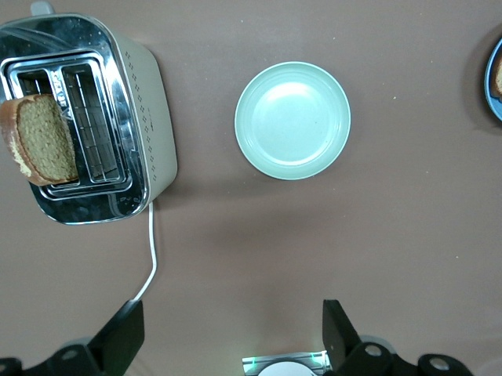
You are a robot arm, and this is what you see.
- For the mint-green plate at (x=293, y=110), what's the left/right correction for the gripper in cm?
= right 8.0
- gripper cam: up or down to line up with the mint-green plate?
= up
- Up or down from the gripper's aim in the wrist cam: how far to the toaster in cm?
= up 17.5
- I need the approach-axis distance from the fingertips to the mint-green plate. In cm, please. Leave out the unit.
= 38.4
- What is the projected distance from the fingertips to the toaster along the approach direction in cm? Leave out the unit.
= 20.3
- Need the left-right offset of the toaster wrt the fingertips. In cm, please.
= left 16.4
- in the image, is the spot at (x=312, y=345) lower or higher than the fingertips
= lower
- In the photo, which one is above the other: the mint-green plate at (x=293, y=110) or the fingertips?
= the mint-green plate at (x=293, y=110)
